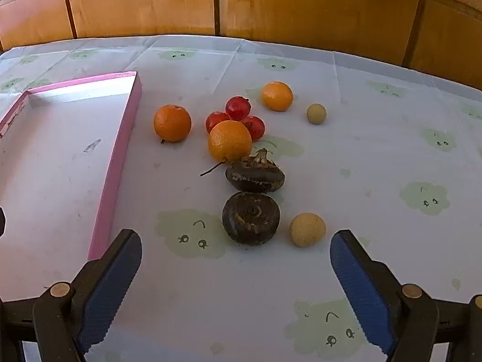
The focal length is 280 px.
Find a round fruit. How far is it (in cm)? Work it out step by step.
Location: (277, 95)
Edge pixels: (262, 89), (291, 103)
Span in the image = sqrt((291 - 262)^2 + (103 - 89)^2) = 32 px
Actual span ≈ 3.9 cm
Depth = focal length * actual span / span in the image = 280 * 3.9 / 32 = 34.1 cm
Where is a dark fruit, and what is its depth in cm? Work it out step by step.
Location: (249, 217)
Edge pixels: (221, 215), (279, 222)
Span in the image = sqrt((279 - 221)^2 + (222 - 215)^2) = 58 px
Actual span ≈ 4.3 cm
Depth = focal length * actual span / span in the image = 280 * 4.3 / 58 = 20.8 cm
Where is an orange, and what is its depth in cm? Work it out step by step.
Location: (173, 124)
Edge pixels: (153, 123), (191, 123)
Span in the image = 191 - 153 = 38 px
Actual span ≈ 3.8 cm
Depth = focal length * actual span / span in the image = 280 * 3.8 / 38 = 28.0 cm
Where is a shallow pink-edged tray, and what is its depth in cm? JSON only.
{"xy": [51, 163], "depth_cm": 25.6}
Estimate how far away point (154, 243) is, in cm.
20.3
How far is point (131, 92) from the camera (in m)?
0.30
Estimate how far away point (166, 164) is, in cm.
26.5
